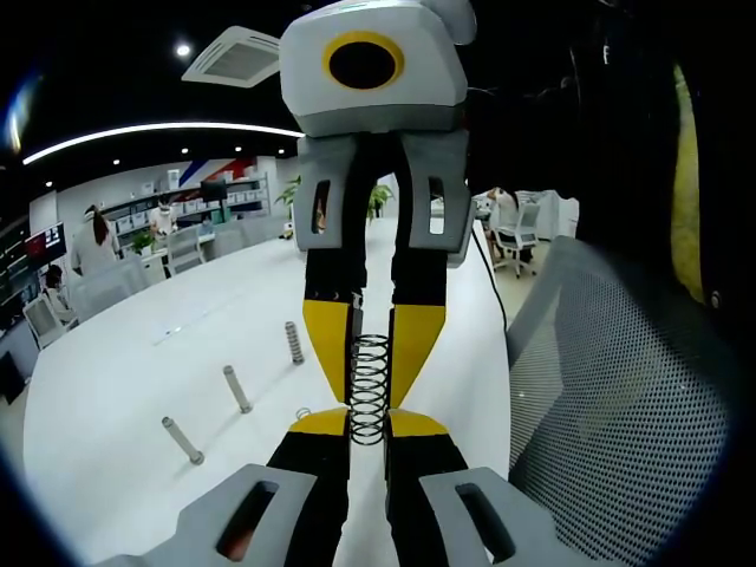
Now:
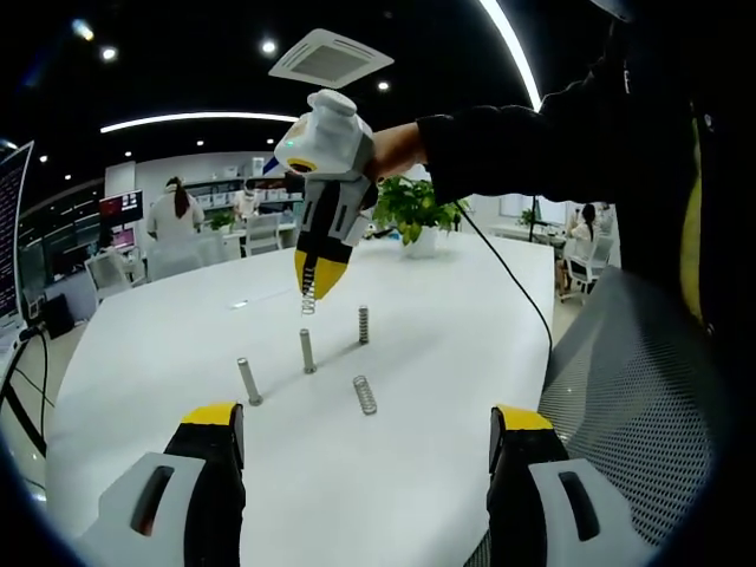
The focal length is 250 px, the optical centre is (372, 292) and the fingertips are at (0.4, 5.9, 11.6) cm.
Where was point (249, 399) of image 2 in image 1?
[190, 459]
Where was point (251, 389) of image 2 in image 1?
[187, 447]
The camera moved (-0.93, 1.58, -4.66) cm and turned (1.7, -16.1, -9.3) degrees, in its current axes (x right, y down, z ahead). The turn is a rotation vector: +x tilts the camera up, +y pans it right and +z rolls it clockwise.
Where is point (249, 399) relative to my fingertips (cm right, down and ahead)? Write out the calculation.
In image 1: (190, 459)
Lens distortion: too large to triangulate
Estimated depth ≈ 23.9 cm
Right of the camera ≈ -13.8 cm
Down from the camera ≈ 12.0 cm
From the fingertips = (right, down, depth) - fingertips = (-13.8, 12.0, 23.9) - (0.4, 5.9, 11.6) = (-14.2, 6.1, 12.3) cm
Between the fingers? no
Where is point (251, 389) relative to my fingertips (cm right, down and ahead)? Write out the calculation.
In image 1: (187, 447)
Lens distortion: too large to triangulate
Estimated depth ≈ 23.3 cm
Right of the camera ≈ -13.1 cm
Down from the camera ≈ 10.4 cm
From the fingertips = (right, down, depth) - fingertips = (-13.1, 10.4, 23.3) - (0.4, 5.9, 11.6) = (-13.5, 4.5, 11.7) cm
Between the fingers? no
